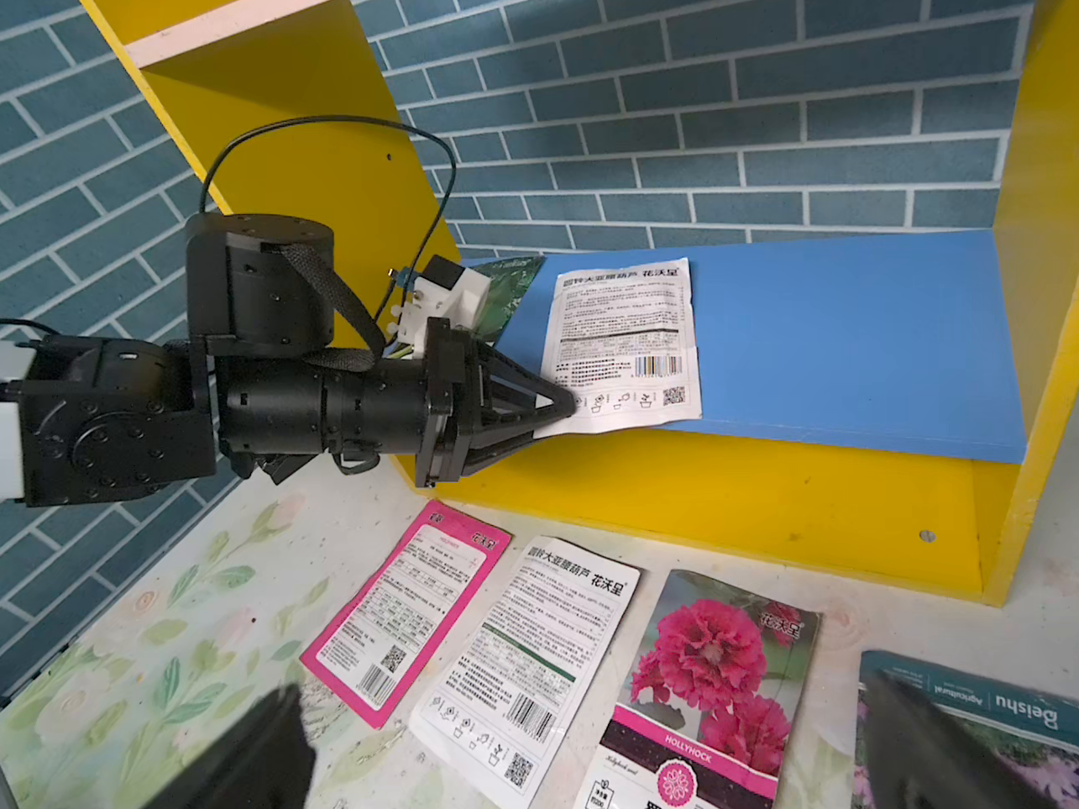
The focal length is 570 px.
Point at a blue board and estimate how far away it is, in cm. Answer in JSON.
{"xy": [856, 332], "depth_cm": 38.2}
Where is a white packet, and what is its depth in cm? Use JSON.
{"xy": [492, 717], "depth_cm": 41.2}
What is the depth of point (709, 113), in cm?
56.6
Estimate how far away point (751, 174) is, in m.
0.586
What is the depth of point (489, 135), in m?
0.735
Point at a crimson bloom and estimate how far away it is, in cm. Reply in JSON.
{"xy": [750, 727], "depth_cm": 36.2}
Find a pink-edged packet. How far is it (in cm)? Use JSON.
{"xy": [369, 654], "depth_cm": 48.0}
